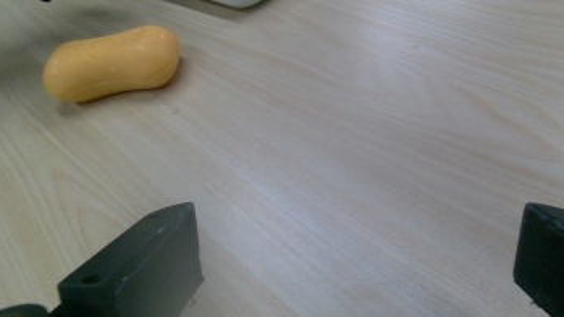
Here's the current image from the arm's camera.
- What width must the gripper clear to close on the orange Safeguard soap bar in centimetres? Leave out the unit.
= 3.6
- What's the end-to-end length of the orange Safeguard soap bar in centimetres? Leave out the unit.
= 8.9
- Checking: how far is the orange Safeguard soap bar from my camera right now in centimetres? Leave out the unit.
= 22.6
